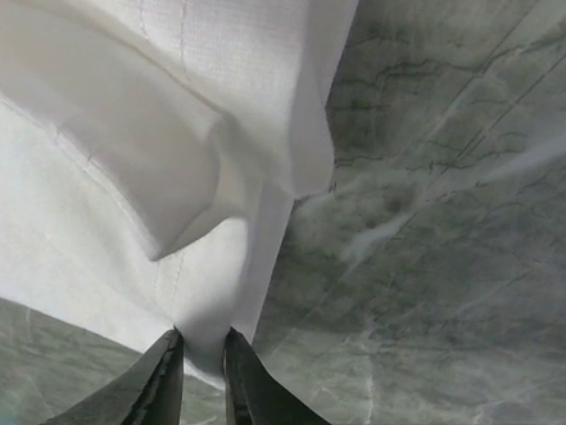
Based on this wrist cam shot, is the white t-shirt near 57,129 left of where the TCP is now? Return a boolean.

true

